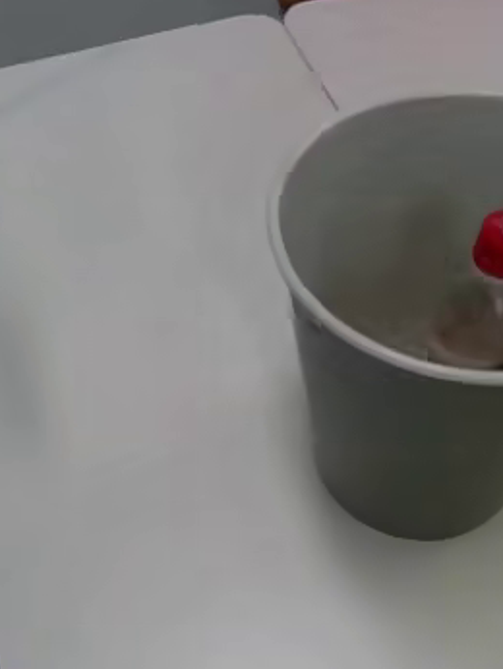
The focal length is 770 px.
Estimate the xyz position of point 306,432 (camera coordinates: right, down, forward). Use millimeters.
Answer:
(42, 75, 578)

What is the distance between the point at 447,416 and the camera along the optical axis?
1.158 feet

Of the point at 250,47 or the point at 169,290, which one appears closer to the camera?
the point at 169,290

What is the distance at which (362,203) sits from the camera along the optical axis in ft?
1.583

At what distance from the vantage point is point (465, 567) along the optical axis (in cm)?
50.1

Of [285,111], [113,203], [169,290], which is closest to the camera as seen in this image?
[169,290]

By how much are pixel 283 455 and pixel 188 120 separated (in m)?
0.402

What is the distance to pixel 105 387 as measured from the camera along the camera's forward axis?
0.610 meters

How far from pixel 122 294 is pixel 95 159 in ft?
0.591

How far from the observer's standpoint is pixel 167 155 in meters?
0.782

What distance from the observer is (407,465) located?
417 mm

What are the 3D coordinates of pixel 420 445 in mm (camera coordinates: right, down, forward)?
(88, 58, 389)

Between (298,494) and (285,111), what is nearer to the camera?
(298,494)

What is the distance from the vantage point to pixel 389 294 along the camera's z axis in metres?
0.549

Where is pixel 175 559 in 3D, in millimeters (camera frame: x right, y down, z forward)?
(-53, 156, 515)

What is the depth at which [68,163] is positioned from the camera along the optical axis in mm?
780

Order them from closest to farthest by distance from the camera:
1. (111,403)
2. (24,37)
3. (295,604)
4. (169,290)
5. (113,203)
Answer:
(295,604) < (111,403) < (169,290) < (113,203) < (24,37)

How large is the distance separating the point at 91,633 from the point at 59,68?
2.066 feet

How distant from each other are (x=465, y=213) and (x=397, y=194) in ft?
0.153

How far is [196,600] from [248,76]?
0.577m

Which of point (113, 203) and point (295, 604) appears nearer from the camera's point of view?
point (295, 604)

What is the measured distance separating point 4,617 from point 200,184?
436 mm

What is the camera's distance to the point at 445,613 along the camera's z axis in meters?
0.481
